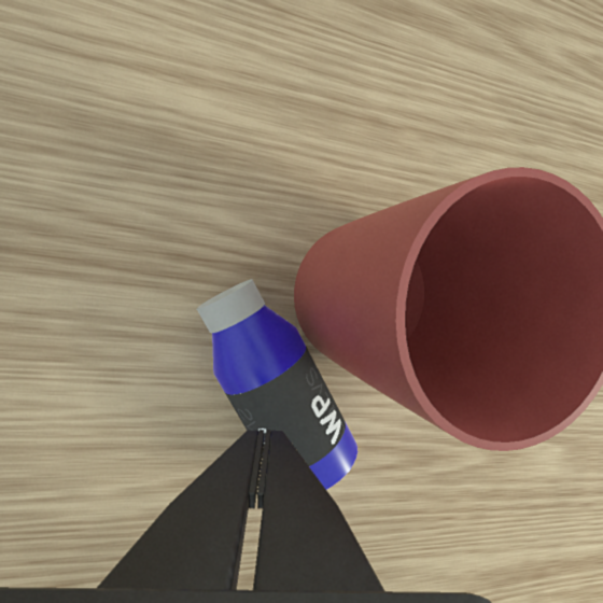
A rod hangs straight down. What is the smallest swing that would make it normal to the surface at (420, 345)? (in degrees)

88 deg.

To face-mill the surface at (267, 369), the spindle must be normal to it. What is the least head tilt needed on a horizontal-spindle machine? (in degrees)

87 deg.

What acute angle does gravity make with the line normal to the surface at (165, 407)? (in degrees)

0 deg.

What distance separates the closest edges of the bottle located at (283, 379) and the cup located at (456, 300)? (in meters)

0.006 meters.

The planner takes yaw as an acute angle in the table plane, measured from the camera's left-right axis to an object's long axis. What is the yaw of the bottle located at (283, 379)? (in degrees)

62 deg.

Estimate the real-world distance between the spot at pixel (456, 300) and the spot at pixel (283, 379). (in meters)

0.107 meters.

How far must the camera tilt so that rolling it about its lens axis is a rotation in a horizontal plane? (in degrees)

17 deg.

